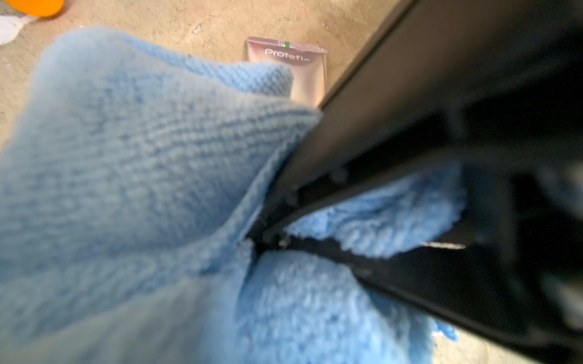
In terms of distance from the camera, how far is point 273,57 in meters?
0.137

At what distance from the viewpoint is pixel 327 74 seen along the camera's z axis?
0.459ft

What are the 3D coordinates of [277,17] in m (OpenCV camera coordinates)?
(-0.009, -0.109, 0.146)

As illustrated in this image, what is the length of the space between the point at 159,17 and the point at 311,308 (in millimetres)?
176

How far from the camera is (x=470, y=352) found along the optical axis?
0.357ft

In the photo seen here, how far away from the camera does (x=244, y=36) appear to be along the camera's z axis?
0.138m

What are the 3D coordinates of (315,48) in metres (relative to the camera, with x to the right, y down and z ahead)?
(0.018, -0.087, 0.144)

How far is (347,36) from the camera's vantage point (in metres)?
0.152

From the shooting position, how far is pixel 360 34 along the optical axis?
0.507ft

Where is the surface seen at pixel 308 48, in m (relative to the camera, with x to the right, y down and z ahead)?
(0.013, -0.086, 0.143)

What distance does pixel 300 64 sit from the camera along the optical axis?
0.455 ft

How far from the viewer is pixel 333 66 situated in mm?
143

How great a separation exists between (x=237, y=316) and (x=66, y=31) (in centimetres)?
17.9

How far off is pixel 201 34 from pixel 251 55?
35 mm

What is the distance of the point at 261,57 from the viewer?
5.32 inches
